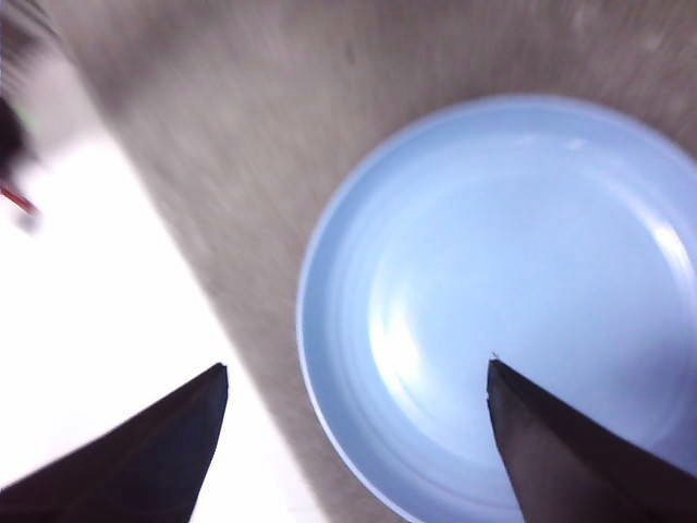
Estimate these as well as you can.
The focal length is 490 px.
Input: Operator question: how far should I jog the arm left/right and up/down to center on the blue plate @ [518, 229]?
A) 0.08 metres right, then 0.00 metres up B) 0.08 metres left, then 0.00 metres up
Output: A)
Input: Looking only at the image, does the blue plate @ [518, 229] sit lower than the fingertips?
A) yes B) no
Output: B)
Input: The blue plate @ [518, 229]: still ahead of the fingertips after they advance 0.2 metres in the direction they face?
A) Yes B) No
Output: B)
